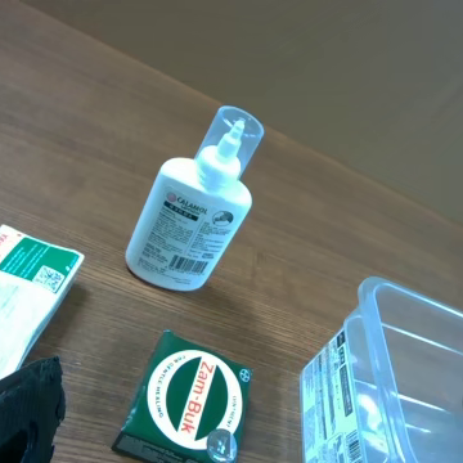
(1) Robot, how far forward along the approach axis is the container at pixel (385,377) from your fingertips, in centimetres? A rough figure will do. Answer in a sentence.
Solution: Along the tool axis, the container at pixel (385,377) sits beyond the tool tip by 9 centimetres.
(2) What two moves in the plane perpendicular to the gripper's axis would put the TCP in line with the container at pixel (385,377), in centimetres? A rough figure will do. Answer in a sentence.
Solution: In gripper coordinates, pointing the fingers straight at the container at pixel (385,377) calls for a shift of 6 centimetres to the right and 9 centimetres down.
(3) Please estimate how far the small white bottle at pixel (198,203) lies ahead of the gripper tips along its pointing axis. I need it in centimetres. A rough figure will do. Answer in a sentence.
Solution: The forward distance from the fingertips along the approach axis to the small white bottle at pixel (198,203) is 17 centimetres.
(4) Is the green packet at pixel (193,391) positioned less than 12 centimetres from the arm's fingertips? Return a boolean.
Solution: false
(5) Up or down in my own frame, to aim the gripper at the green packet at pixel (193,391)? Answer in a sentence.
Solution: To aim directly at the green packet at pixel (193,391), the end effector must shift, in its own frame, down.
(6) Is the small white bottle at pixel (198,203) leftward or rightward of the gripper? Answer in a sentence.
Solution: Aligning the TCP with the small white bottle at pixel (198,203) requires a shift to the left.
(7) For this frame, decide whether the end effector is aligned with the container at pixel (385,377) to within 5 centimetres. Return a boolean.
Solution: false
